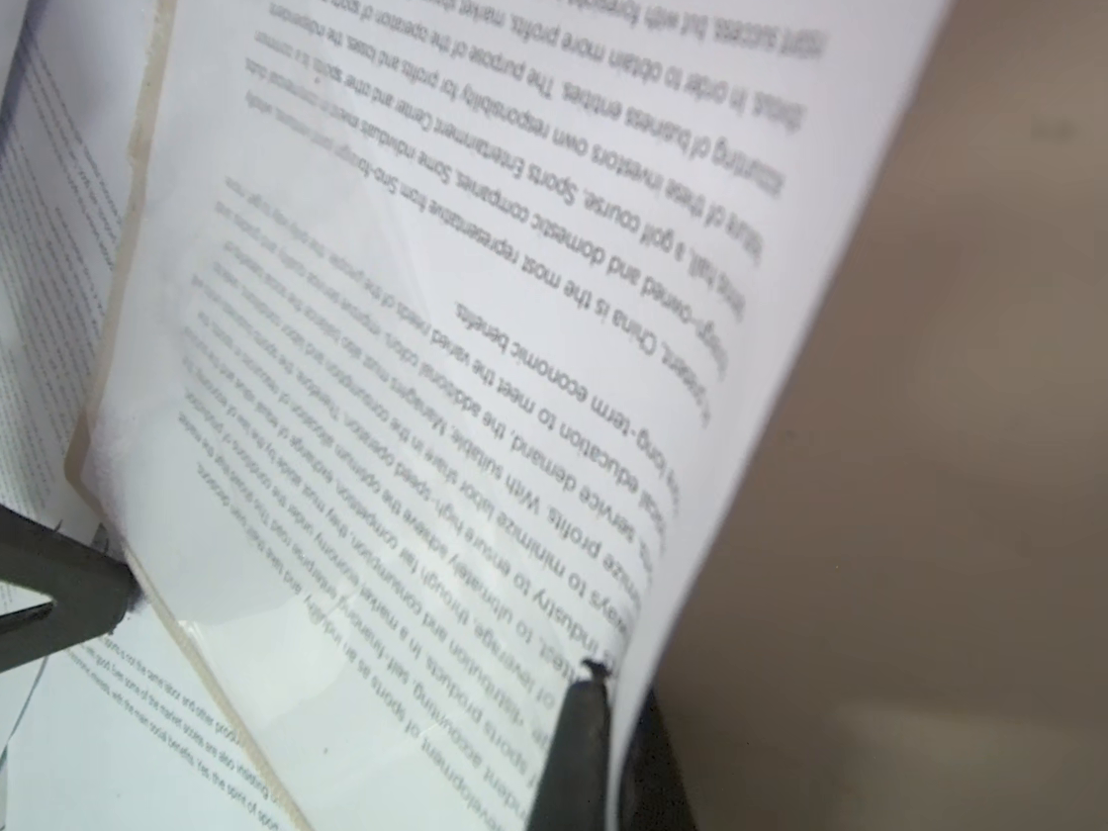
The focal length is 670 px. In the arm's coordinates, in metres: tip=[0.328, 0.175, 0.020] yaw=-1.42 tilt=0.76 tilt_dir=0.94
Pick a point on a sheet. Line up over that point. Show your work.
Sheet: pixel (556, 15)
Going straight down, the gripper lands at: (620, 712)
Error right in the picture ≈ -0.005 m
Error up in the picture ≈ 0.096 m
Picture right, in the arm's axes = (cos(yaw), sin(yaw)) = (cos(-1.42), sin(-1.42)) = (0.150, -0.989)
Picture up, in the arm's axes = (-sin(yaw), cos(yaw)) = (0.989, 0.150)
Move = error right · picture right + error up · picture up = -0.005 · (0.150, -0.989) + 0.096 · (0.989, 0.150) = (0.094, 0.019) m
New position = tip + move = (0.328, 0.175) + (0.094, 0.019) = (0.422, 0.194) m
Distance to move = √(0.094² + 0.019²) = 0.096 m
Lined up already (within 0.02 m)? 0.096 ≥ 0.02, so no
